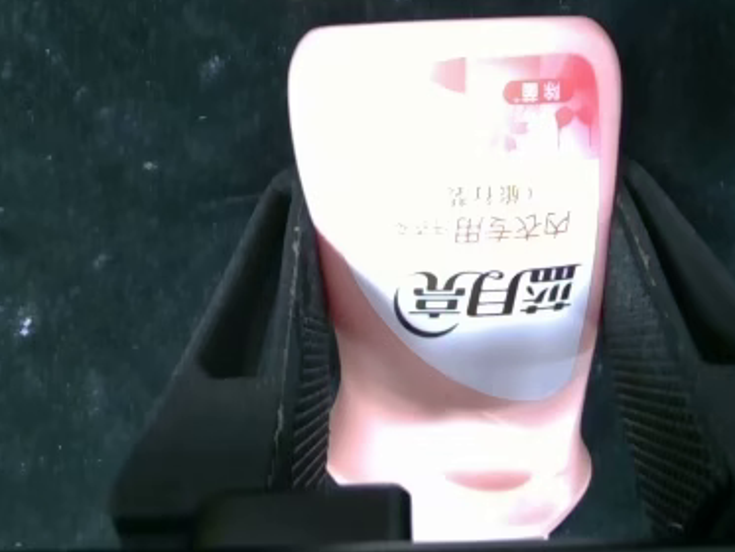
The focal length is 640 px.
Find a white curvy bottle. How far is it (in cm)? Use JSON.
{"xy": [456, 113], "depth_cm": 9.0}
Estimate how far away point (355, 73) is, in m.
0.09
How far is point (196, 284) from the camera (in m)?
0.12
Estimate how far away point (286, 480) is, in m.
0.07
